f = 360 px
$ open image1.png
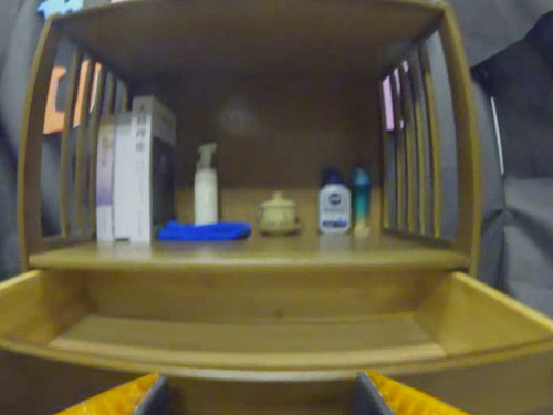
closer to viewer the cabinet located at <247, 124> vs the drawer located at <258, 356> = the drawer
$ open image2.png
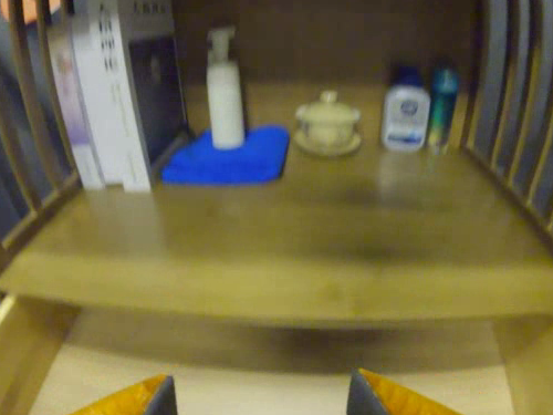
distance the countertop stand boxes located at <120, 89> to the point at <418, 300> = 35.5 cm
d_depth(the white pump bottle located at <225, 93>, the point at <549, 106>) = 17.8 cm
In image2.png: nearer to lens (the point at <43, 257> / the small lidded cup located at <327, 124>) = the point at <43, 257>
